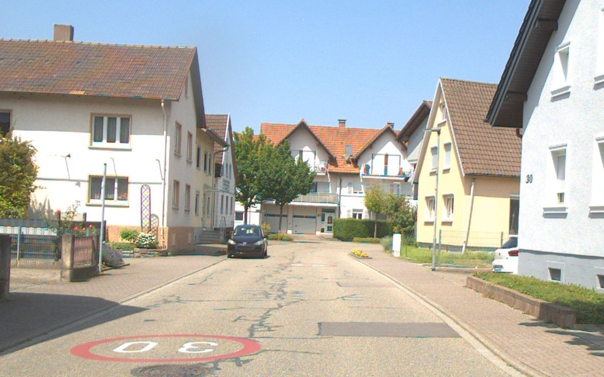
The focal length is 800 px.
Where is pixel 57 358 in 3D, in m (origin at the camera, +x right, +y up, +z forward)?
(-2.85, -1.90, 9.47)

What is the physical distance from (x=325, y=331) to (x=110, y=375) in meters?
4.23

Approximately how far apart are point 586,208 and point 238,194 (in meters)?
51.2

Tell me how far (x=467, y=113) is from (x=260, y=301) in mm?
29955

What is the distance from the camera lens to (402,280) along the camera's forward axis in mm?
22548

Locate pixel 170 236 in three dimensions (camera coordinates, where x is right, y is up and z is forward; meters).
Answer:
(-5.58, -1.98, 34.50)

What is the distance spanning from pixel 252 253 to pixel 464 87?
16.7 meters

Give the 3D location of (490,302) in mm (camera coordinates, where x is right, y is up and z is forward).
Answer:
(3827, -2202, 16081)

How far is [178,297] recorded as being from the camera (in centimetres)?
1717

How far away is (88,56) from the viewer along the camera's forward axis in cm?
3752

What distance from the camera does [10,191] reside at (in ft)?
104

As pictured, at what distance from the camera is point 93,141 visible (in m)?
34.6

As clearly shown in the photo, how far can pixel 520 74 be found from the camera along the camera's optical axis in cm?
2064

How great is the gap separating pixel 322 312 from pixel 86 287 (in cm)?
640

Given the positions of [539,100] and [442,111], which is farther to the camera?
[442,111]

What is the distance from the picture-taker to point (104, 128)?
34.6 meters

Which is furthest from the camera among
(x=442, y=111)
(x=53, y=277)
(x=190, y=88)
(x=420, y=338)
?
(x=442, y=111)

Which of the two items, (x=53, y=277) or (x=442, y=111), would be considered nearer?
(x=53, y=277)

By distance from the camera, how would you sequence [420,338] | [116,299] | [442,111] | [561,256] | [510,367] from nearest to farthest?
1. [510,367]
2. [420,338]
3. [116,299]
4. [561,256]
5. [442,111]

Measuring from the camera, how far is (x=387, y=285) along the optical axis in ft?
68.8

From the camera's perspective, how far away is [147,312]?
14.2m

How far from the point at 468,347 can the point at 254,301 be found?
668 cm

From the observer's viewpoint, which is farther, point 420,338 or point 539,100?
point 539,100
